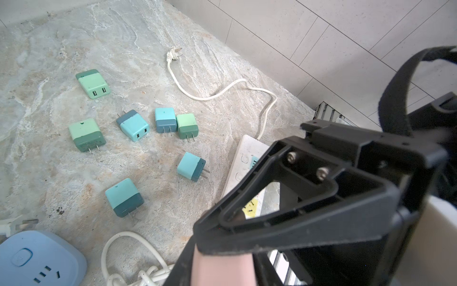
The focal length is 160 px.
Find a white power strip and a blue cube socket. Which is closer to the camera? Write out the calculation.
White power strip: at (251, 149), depth ≈ 35.8 cm
Blue cube socket: at (124, 197), depth ≈ 25.5 cm
Depths: 25.5 < 35.8
Closer to the camera: blue cube socket
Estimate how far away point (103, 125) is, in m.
0.32
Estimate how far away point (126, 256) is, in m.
0.25
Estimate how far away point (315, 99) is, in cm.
57.6
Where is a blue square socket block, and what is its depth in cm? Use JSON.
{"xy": [134, 126], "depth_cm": 31.0}
